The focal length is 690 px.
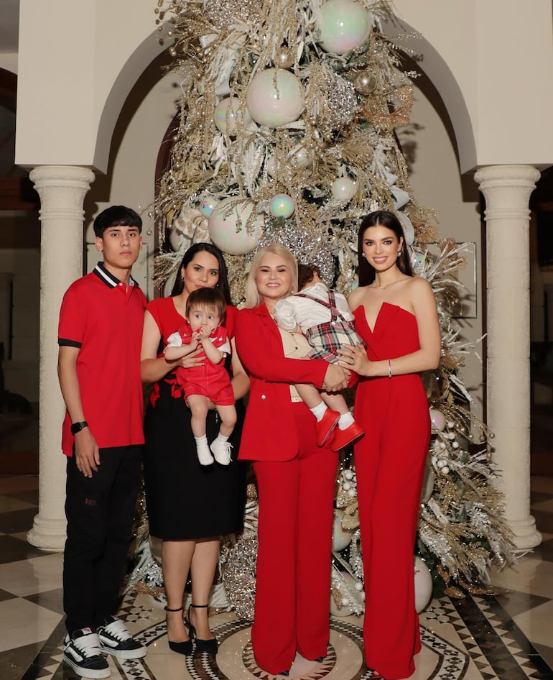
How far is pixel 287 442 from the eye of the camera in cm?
272

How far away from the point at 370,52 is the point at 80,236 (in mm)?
2253

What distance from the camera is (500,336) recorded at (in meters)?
4.62

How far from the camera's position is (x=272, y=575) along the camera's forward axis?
2.76 m

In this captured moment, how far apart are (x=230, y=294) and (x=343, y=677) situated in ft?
6.15

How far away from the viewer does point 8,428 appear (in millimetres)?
7402

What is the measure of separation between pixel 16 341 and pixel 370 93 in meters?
5.22

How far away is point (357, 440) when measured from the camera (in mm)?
2855

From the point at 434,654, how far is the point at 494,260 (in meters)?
2.59

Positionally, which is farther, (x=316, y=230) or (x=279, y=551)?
(x=316, y=230)

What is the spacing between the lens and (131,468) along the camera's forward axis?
9.85 feet

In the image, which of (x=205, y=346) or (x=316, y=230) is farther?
(x=316, y=230)

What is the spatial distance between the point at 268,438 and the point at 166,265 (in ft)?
5.07

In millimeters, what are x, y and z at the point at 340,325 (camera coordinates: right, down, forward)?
(248, -55, 2713)

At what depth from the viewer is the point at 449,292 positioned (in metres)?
3.98

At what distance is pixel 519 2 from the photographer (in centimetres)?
439

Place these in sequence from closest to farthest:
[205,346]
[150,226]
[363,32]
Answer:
[205,346] → [363,32] → [150,226]

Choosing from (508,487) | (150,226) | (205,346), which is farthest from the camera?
(150,226)

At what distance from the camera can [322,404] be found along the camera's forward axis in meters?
2.72

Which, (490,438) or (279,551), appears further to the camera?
(490,438)

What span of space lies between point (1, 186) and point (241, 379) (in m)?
4.53

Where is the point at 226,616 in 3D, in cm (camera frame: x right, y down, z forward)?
(-25, 140, 351)

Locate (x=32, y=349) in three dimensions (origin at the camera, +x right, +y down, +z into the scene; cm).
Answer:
(-262, 10, 745)
